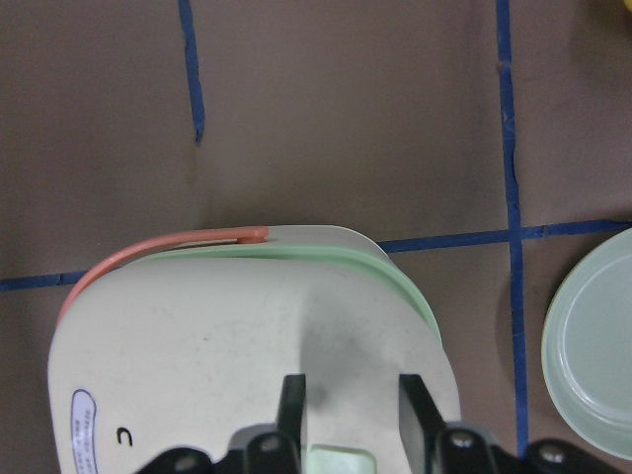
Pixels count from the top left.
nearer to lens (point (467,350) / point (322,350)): point (322,350)
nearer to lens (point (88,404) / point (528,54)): point (88,404)
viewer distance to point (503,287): 14.9 inches
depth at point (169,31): 14.1 inches
